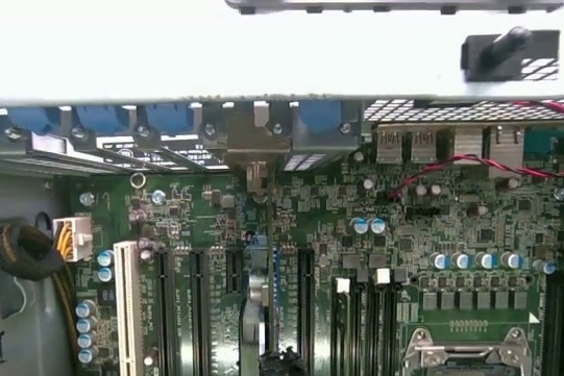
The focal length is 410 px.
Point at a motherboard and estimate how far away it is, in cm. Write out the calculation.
Location: (407, 295)
Edge pixels: (76, 272), (545, 297)
Size in the image = sqrt((545 - 76)^2 + (297 - 272)^2) = 470 px
Actual size ≈ 27.3 cm
Depth = focal length * actual size / size in the image = 410 * 27.3 / 470 = 23.8 cm
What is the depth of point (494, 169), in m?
0.201
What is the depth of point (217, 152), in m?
0.136
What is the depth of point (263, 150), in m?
0.126
